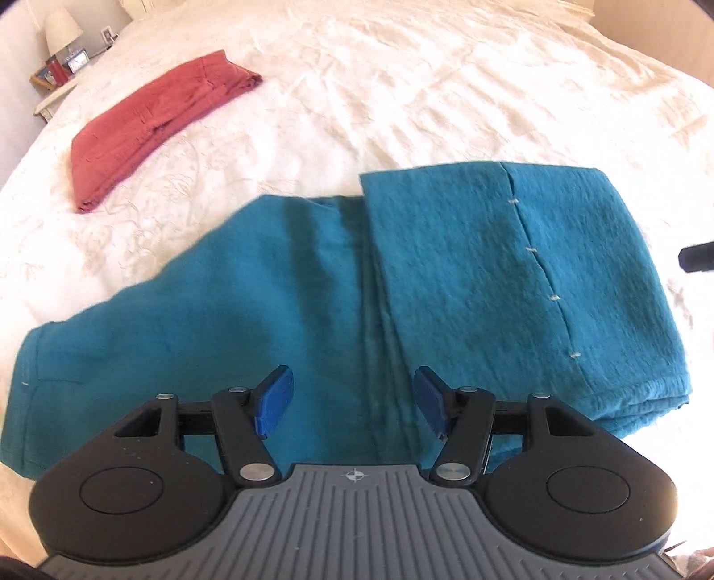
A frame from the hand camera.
What is the depth value of the white bedspread at pixel (424, 88)?
=> ~36.3 centimetres
Tell me by how much point (423, 78) is farther from the camera than point (82, 371).
=> ~17.1 centimetres
Tell me how far into the scene point (600, 98) sits, measured from the camera.
=> ~36.1 centimetres
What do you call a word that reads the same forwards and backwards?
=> It is called a palindrome.
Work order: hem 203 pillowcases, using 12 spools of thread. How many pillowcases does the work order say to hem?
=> The work order says to hem 203 pillowcases.
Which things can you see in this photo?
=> There is a blue cloth, a red cloth, a pale bedspread, a lamp on a small table, and a black gripper.
From point (242, 52), how far is the white bedspread at pixel (424, 88)?
=> ~36.9 centimetres
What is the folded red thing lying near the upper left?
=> It is a piece of red fabric, folded up.
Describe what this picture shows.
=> A black gripper is held over a bed with a pale, textured cover, where a large blue cloth lies partly folded and a smaller red cloth lies folded behind it.
